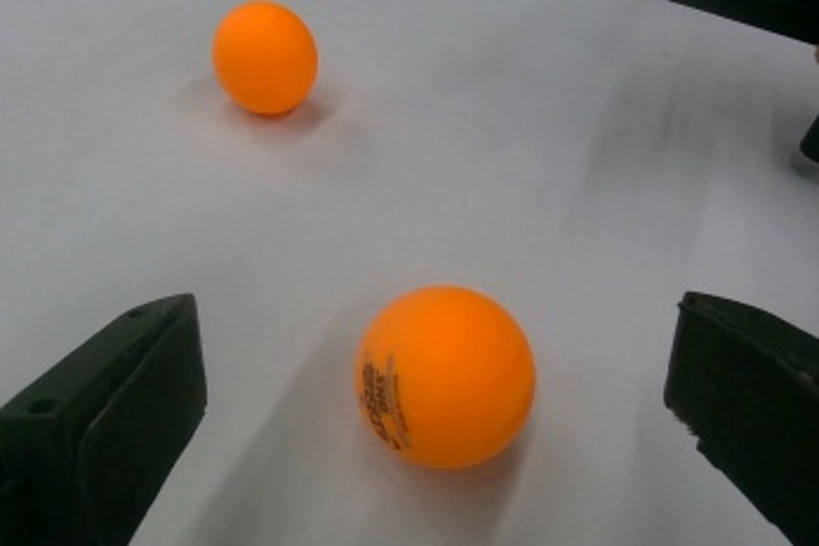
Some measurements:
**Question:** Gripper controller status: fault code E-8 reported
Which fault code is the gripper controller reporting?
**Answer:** Fault code E-8

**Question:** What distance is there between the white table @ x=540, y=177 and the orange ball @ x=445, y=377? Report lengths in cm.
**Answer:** approx. 13 cm

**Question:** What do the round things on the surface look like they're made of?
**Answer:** Smooth plastic

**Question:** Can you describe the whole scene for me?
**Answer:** Two orange balls rest on a plain white or light grey surface, one nearer the camera with dark printing on its side and one farther back on the left. Dark gripper fingers reach in from the lower left and right, with the nearer ball between them. Part of another dark object shows at the upper right edge.

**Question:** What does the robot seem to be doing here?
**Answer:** It seems to be lining up its open gripper to pick up an orange ball.

